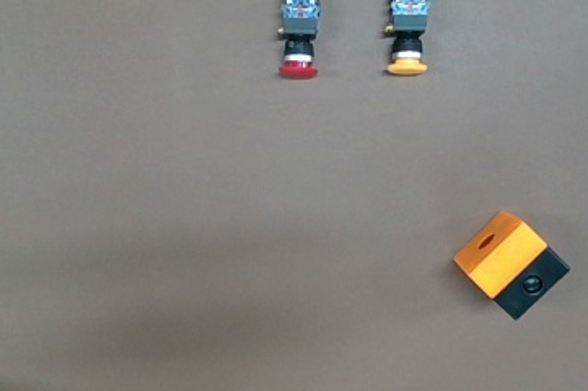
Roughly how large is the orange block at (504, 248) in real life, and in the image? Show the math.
Actual span ≈ 7.2 cm
Opposite edges: (472, 280), (528, 225)
Span in the image = √((528 − 472)² + (280 − 225)²) = 78 px
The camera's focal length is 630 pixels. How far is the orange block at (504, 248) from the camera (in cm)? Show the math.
Distance from the camera = focal length × actual span ÷ span in the image = 630 × 7.2 ÷ 78 = 58.2 cm
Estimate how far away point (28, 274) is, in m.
0.687
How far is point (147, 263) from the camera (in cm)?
67.9
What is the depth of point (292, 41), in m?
0.614
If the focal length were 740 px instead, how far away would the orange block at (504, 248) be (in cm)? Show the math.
Distance from the camera = focal length × actual span ÷ span in the image = 740 × 7.2 ÷ 78 = 68.3 cm
